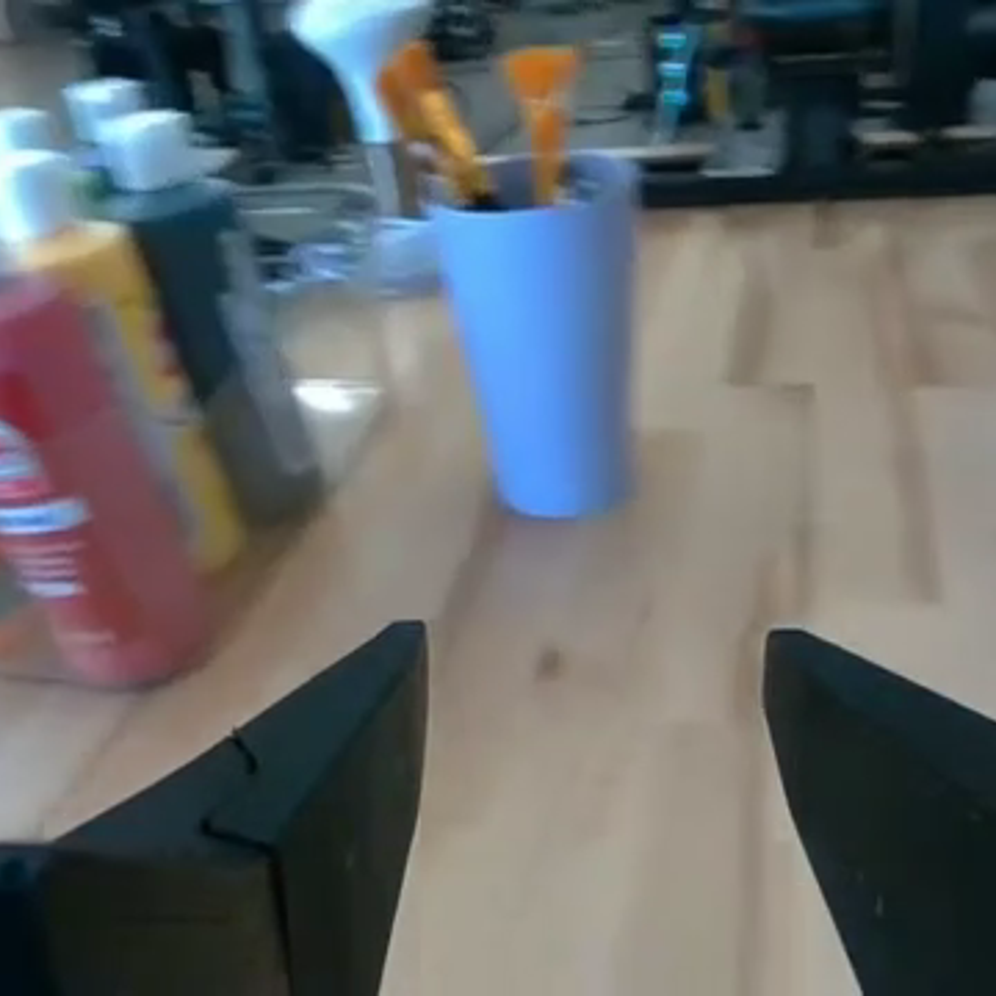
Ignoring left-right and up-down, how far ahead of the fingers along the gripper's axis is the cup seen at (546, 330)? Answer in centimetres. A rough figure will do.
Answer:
22cm.
